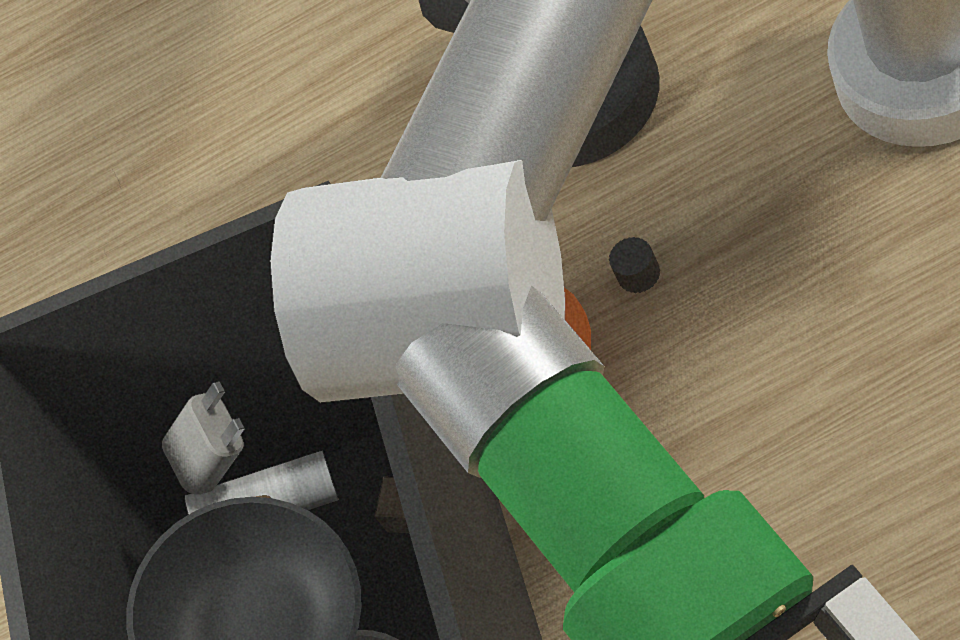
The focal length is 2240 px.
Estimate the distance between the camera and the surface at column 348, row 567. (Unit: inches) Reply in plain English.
Close to 41.0 inches.
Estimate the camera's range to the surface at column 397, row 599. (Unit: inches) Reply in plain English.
It's 48.0 inches away.
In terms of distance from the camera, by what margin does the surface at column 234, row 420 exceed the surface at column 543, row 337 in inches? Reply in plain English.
Roughly 12.0 inches farther from the camera.
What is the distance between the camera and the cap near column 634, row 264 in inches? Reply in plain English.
Roughly 49.5 inches.
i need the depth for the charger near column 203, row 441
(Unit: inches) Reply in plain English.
Estimated at 43.6 inches.
